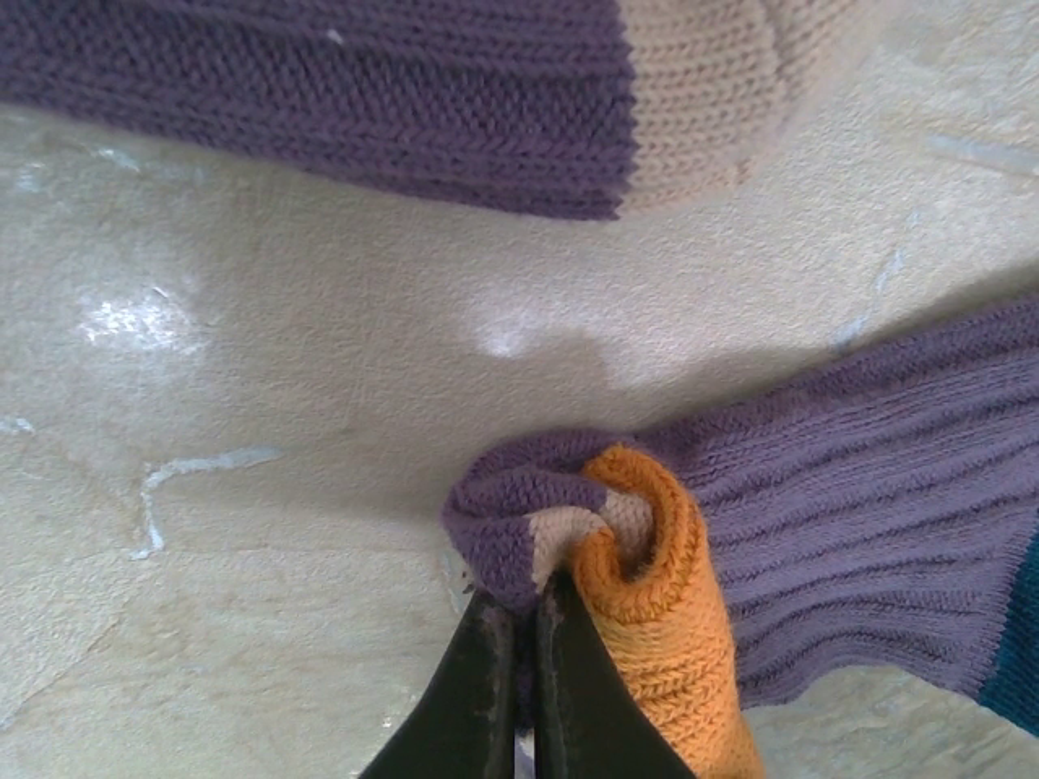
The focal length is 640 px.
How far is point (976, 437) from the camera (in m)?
0.111
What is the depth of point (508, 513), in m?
0.089
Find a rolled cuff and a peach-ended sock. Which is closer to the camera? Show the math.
Rolled cuff: at (625, 544), depth ≈ 9.0 cm
Peach-ended sock: at (408, 90), depth ≈ 5.6 cm
Depths: 5.6 < 9.0
Closer to the camera: peach-ended sock
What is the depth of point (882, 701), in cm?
16.9
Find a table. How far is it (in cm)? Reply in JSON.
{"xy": [245, 408], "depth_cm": 8.7}
